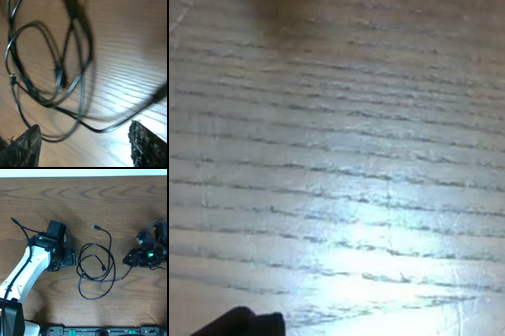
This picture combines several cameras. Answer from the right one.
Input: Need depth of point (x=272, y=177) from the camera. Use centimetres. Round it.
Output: Around 16 cm.
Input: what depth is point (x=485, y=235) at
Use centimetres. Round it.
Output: 17 cm or so.
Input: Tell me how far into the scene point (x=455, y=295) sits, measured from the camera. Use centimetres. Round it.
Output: 18 cm from the camera.
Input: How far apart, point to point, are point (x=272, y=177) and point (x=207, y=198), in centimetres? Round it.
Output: Looks like 2 cm.
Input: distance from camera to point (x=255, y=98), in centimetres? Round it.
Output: Depth: 15 cm.
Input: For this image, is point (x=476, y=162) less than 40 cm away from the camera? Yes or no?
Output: yes
